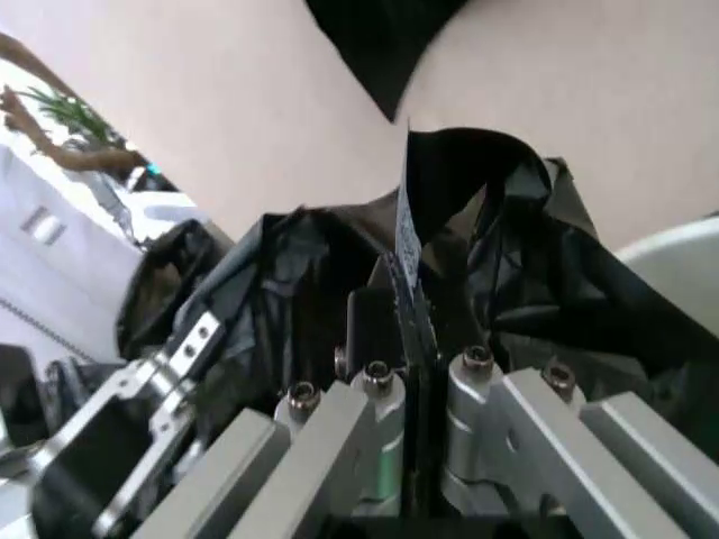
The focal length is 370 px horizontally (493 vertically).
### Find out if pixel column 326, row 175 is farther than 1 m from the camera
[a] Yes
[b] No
b

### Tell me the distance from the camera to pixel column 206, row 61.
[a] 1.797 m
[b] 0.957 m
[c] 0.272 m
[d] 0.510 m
d

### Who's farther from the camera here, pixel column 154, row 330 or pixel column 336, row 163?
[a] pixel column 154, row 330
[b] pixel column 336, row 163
a

